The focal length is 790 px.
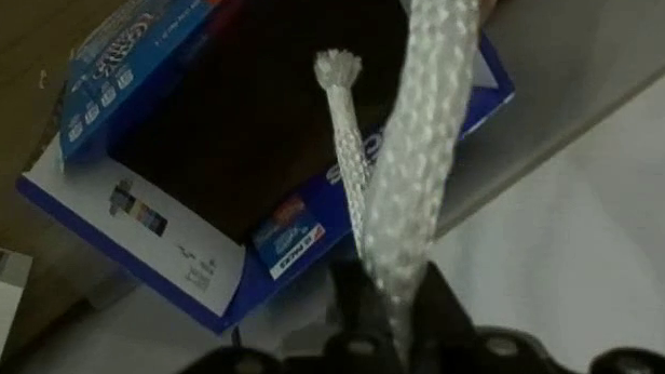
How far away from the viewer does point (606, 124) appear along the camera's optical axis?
1.591 feet

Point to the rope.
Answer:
[429, 43]

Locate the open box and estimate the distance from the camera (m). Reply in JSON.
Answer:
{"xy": [153, 55], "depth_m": 0.428}

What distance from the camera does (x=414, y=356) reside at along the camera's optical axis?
15.4 cm

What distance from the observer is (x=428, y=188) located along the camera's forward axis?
0.161 metres

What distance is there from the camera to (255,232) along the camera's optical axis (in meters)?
0.552

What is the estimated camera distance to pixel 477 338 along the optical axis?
0.135 m

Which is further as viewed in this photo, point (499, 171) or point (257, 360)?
point (499, 171)

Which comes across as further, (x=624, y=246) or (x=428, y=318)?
(x=624, y=246)

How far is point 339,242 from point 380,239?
1.221 feet

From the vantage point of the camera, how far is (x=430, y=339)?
0.144 metres

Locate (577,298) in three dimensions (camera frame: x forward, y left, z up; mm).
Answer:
(394, -116, -54)

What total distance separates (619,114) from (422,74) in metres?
0.357

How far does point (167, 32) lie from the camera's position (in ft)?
1.410

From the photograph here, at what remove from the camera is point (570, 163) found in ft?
1.559

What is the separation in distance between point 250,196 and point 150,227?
0.706 ft

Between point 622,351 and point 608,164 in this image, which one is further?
point 608,164

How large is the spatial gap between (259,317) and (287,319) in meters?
0.030

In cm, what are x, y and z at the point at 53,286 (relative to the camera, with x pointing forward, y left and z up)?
(71.4, 26.1, -9.3)
